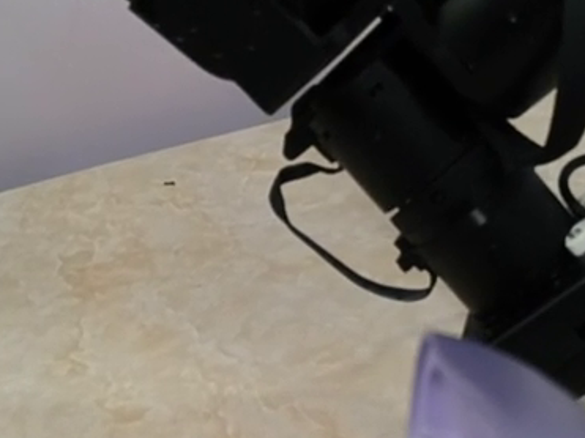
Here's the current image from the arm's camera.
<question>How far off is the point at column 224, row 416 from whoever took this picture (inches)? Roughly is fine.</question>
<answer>Approximately 16 inches.</answer>
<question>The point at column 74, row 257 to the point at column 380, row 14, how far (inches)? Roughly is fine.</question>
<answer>Approximately 15 inches.</answer>
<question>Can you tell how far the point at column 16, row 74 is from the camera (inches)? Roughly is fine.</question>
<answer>Approximately 30 inches.</answer>
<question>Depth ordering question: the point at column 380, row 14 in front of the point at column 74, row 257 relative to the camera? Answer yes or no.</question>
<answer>Yes.</answer>
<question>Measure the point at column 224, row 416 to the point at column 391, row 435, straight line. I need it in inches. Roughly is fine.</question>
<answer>Approximately 4 inches.</answer>
